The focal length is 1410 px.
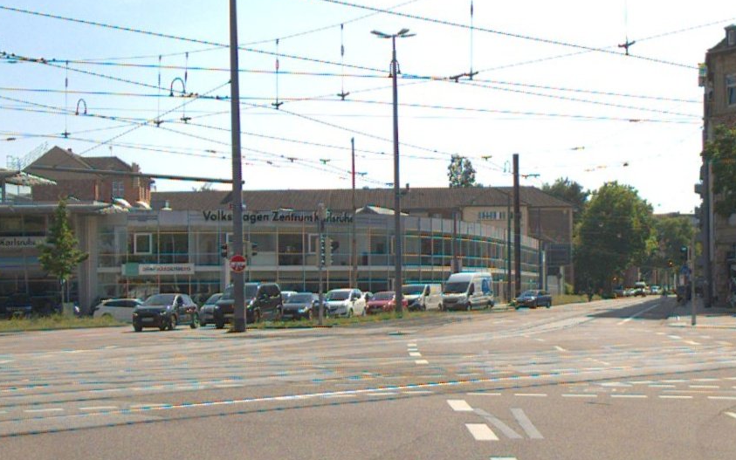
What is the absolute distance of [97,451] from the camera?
13.7 m

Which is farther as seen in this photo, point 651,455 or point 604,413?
point 604,413

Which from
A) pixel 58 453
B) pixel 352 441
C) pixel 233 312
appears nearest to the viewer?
pixel 58 453

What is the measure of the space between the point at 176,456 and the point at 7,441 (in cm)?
215

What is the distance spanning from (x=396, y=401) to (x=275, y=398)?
1.94 meters

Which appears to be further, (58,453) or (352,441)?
(352,441)

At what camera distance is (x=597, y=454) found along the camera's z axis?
45.1 feet

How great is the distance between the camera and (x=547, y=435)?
15336mm

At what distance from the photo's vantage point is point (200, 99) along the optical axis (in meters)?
29.3

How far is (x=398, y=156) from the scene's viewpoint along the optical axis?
74.0 m

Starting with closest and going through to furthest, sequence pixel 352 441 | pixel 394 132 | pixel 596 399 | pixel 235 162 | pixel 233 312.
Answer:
pixel 352 441 → pixel 596 399 → pixel 235 162 → pixel 233 312 → pixel 394 132

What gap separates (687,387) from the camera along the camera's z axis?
70.6ft

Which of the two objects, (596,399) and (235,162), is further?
(235,162)

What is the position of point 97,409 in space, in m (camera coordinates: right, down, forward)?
(-3.55, 2.25, 18.46)

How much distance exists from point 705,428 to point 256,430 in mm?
5137

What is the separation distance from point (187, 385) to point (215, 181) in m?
30.0

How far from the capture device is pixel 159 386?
906 inches

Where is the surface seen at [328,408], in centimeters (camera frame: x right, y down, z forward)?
(-51, 219, 1801)

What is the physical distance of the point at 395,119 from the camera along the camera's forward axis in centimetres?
7394

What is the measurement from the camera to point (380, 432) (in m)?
15.6

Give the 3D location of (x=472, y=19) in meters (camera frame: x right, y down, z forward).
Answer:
(2.10, -4.01, 28.36)

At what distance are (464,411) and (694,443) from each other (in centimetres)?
372

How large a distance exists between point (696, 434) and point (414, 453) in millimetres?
3604
